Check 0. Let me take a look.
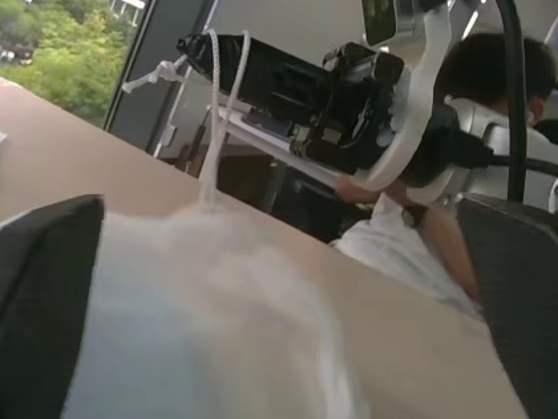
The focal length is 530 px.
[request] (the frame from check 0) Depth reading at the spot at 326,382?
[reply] About 36.4 centimeters
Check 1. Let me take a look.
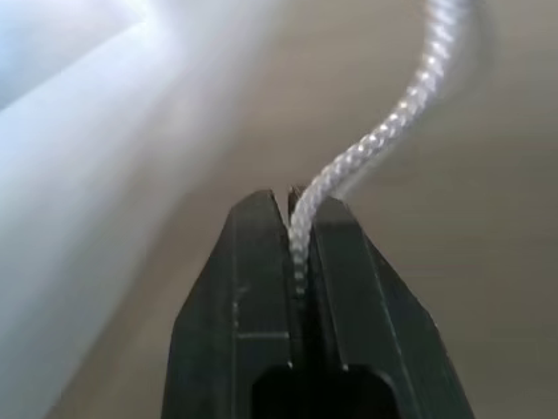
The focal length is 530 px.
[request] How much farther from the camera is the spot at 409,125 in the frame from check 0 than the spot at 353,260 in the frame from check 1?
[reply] 17.5 centimeters
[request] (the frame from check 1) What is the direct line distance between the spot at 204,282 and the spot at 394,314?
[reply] About 2.4 centimeters
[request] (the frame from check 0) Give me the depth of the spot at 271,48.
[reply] About 24.4 centimeters
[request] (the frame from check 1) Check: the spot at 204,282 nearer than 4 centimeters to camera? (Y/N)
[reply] N
